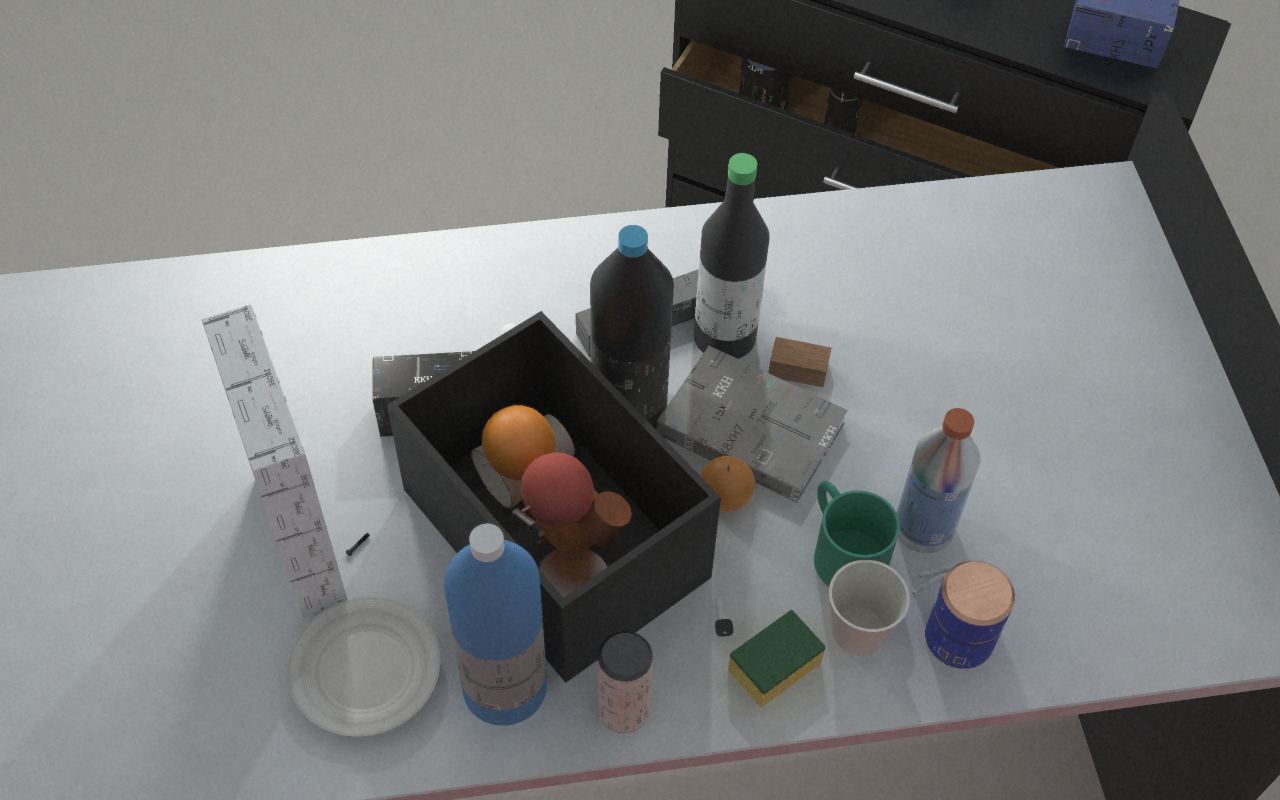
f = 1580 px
I need the actual distance from the spot at pixel (1101, 107) to the mug at (853, 530), not the on-screen one. ~0.82 metres
Work out how far the block at (799, 361) is from the plate at (363, 666). The distance is about 0.61 metres.
1 metre: is the book at (752, 422) farther than that from the camera? (Y/N) Y
